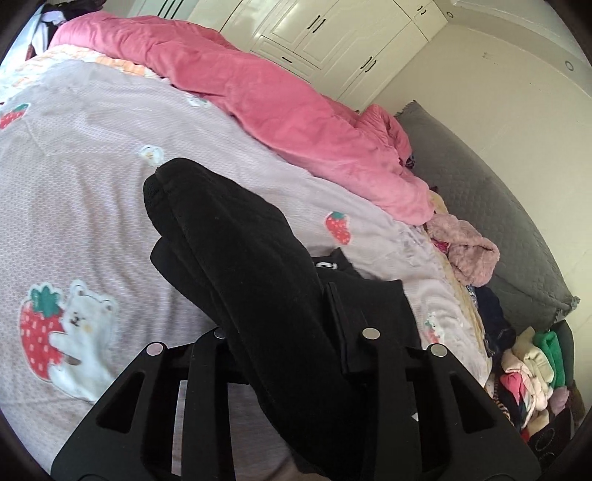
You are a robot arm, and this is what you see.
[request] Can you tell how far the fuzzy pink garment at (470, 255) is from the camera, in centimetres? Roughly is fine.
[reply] 87 cm
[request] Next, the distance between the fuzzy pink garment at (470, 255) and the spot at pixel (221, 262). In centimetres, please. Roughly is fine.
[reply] 118 cm
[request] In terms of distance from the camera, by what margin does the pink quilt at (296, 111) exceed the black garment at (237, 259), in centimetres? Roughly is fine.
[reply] 33 cm
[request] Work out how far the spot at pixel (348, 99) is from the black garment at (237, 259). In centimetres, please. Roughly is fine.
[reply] 295 cm
